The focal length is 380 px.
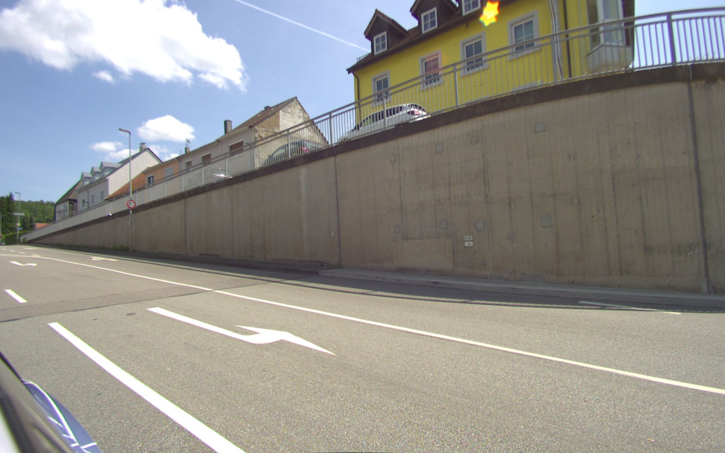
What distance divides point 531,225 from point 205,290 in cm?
833

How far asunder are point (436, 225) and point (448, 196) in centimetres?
86

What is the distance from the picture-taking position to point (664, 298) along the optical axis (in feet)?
23.7

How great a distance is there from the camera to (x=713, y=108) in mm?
8181

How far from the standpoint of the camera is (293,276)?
12.4m

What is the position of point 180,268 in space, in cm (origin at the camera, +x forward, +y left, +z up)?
(1634, 764, -181)

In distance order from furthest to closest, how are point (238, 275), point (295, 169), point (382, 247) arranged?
point (295, 169) → point (238, 275) → point (382, 247)

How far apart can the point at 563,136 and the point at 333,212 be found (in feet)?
24.2

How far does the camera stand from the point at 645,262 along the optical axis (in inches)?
326

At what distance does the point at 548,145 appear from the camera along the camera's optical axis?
9095 millimetres

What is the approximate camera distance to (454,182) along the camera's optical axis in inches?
407

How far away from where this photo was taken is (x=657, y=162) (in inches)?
327

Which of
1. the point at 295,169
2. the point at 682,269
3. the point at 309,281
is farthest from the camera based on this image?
the point at 295,169

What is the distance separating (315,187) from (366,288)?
5.51 m

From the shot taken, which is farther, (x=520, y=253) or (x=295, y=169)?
(x=295, y=169)

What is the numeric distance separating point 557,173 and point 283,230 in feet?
32.9

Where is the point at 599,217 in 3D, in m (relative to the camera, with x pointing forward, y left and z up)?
(8.63, -5.55, 0.17)

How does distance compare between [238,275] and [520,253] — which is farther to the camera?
[238,275]

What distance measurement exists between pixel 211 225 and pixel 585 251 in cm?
1633

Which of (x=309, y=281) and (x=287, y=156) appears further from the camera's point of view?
(x=287, y=156)

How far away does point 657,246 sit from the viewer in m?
8.24

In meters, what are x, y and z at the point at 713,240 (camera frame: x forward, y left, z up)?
(8.00, -7.57, -0.31)

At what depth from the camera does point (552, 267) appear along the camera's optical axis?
8.96 metres
